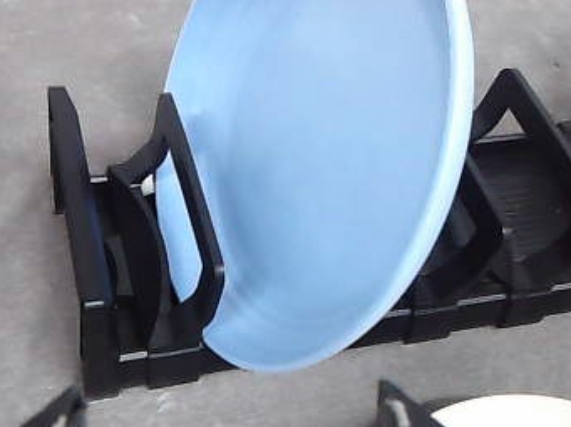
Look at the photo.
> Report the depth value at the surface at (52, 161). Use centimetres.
Its depth is about 37.0 centimetres.
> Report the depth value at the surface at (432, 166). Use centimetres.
Its depth is about 24.9 centimetres.
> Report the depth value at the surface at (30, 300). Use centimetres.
Its depth is about 36.0 centimetres.
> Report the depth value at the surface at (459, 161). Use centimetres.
Its depth is about 24.4 centimetres.
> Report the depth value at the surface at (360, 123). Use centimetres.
Its depth is about 30.9 centimetres.
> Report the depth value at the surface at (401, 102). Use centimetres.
Its depth is about 28.9 centimetres.
